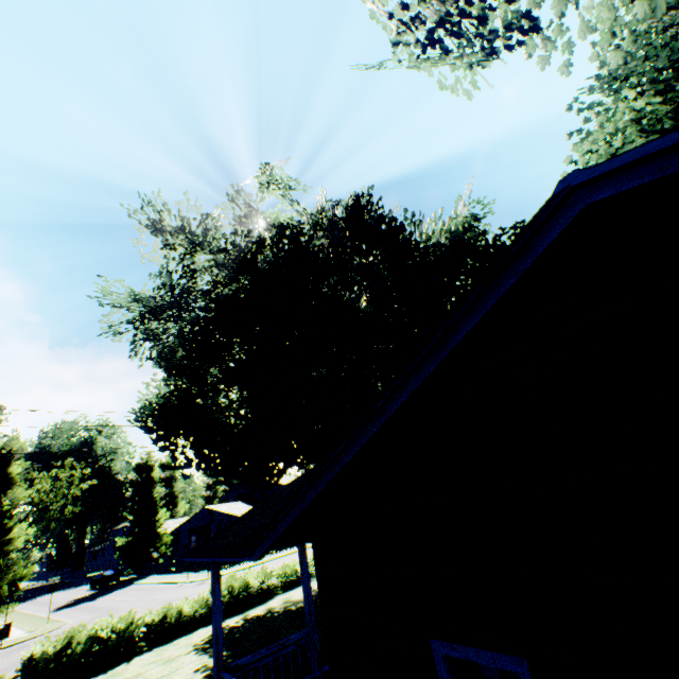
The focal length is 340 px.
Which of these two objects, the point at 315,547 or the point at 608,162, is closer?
the point at 608,162

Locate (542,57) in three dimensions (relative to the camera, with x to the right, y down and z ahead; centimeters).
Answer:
(511, -708, 854)

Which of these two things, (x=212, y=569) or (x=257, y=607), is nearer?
(x=212, y=569)

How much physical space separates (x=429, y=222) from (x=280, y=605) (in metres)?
21.8

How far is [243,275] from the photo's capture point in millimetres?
18375

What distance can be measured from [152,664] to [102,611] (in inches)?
724

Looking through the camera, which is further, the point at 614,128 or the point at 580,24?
the point at 614,128

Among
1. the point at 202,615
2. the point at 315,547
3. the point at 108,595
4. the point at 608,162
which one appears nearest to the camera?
the point at 608,162

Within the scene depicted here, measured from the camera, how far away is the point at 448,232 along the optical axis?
2050 cm

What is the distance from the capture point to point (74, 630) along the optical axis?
13.5 meters

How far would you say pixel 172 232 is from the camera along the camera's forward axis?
18125 mm

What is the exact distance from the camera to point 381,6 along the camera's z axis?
788 cm

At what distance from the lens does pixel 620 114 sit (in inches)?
400

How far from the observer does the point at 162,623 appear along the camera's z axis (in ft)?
50.6

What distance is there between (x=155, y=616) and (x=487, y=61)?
2378 cm

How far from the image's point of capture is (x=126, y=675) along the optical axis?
12039 millimetres

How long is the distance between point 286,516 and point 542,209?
4.91 meters

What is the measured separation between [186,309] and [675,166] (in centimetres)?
1674

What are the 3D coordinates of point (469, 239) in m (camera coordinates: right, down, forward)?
(7.82, -6.04, 20.44)

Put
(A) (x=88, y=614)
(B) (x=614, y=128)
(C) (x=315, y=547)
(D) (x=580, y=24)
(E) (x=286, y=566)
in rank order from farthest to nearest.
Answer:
(A) (x=88, y=614) > (E) (x=286, y=566) > (B) (x=614, y=128) > (D) (x=580, y=24) > (C) (x=315, y=547)

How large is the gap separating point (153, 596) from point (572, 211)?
36306 mm

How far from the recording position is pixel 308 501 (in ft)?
15.1

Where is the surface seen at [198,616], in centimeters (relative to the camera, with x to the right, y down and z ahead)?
(-679, 1339, 1639)
